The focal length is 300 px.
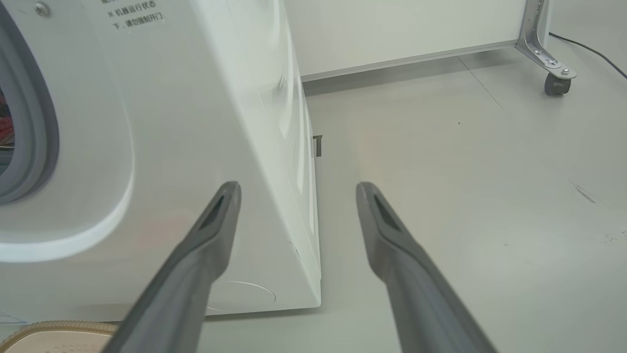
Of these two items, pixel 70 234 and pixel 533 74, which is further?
pixel 533 74

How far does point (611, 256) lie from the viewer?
0.437m

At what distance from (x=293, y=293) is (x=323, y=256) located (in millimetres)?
135

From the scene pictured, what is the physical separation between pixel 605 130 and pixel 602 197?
0.196 metres

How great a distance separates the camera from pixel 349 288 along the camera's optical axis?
46.0 centimetres

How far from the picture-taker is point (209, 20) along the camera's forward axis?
0.530 feet

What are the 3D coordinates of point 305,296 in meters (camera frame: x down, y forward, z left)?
(0.157, 0.387, 0.011)

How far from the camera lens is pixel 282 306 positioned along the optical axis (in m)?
0.409

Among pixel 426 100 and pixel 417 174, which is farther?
pixel 426 100

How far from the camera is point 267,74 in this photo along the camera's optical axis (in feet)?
0.955

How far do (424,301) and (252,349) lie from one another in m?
0.422

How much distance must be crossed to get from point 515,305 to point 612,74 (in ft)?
2.270

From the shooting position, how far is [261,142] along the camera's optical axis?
230mm

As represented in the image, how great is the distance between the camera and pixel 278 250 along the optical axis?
0.308 meters

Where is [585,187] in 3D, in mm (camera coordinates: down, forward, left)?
(19, 529, -462)

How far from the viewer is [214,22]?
0.166 m

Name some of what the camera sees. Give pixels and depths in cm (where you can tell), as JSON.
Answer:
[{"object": "black cable", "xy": [612, 64]}, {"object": "castor", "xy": [555, 82], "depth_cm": 69.4}]

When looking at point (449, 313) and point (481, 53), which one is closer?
point (449, 313)
